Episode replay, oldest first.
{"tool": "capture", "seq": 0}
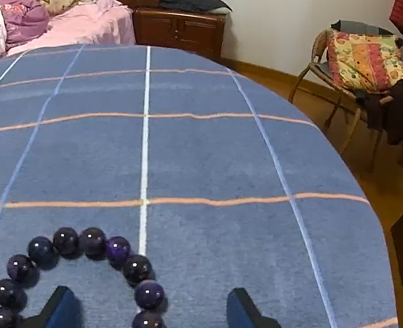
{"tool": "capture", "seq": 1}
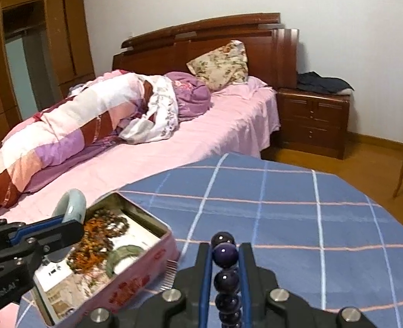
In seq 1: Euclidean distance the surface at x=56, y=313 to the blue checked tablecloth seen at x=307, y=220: 36.7 cm.
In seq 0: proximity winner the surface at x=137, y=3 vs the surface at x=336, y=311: The surface at x=336, y=311.
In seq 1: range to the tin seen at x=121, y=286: 22.7 cm.
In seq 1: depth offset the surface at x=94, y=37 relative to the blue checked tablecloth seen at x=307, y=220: 237.6 cm.
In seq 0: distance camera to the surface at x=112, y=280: 11.2 cm.
